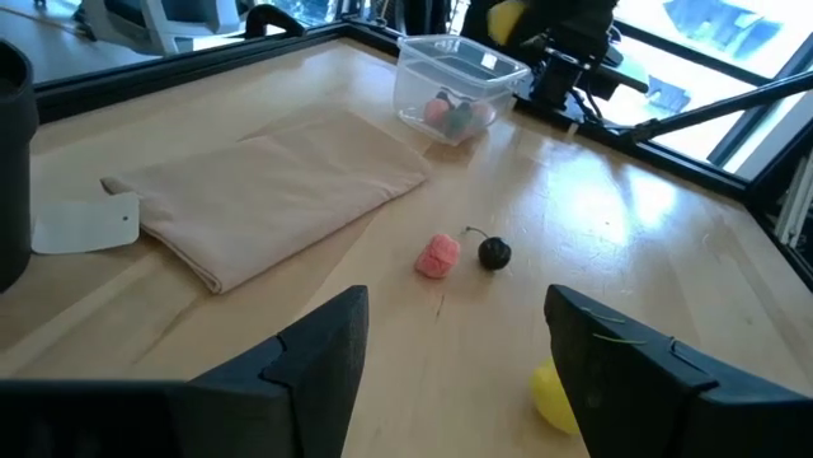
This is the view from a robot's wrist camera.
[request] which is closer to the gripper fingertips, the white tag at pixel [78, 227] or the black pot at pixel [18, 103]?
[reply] black pot
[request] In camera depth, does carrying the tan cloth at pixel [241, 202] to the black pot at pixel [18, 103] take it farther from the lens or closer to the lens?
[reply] closer
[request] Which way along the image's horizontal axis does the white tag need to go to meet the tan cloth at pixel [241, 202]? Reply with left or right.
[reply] right
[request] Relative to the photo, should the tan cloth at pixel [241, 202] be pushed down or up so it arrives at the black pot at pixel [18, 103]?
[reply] up
